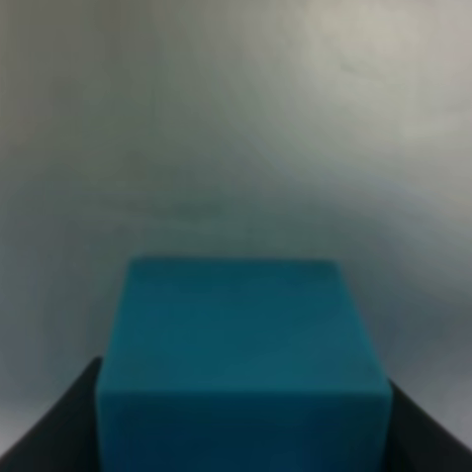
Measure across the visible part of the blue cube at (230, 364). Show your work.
True size ≈ 4.3 cm
Opposite edges: (102, 364), (379, 364)
Apparent size = 379 − 102 = 277 px
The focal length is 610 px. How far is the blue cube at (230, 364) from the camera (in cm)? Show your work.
Distance = focal length × true size ÷ apparent size = 610 × 4.3 ÷ 277 = 9.5 cm
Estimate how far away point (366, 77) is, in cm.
10.2
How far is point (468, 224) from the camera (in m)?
0.113
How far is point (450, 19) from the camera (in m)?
0.098
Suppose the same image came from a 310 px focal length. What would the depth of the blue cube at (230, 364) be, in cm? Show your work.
Distance = focal length × true size ÷ apparent size = 310 × 4.3 ÷ 277 = 4.8 cm
